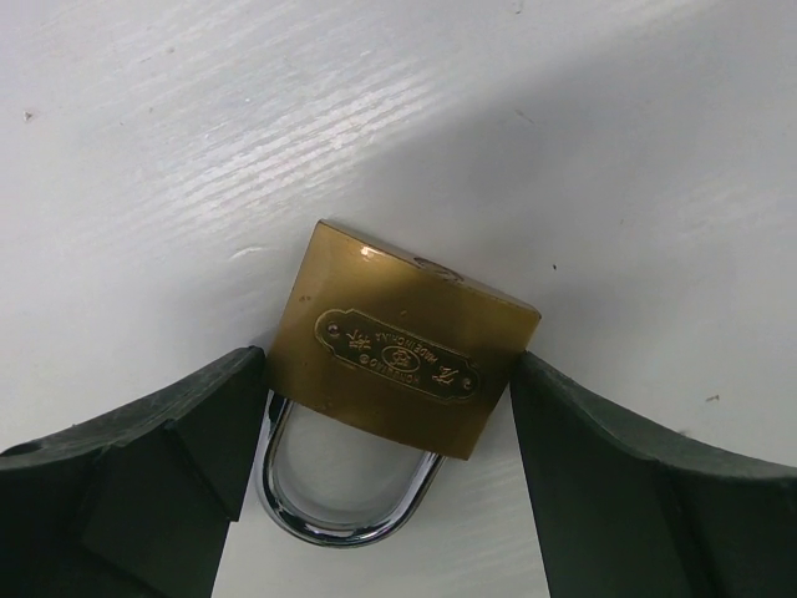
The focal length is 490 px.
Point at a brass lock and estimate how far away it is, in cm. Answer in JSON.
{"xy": [394, 345], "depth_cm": 13.3}
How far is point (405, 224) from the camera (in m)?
0.141
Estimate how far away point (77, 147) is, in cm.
13.5
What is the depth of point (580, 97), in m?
0.132
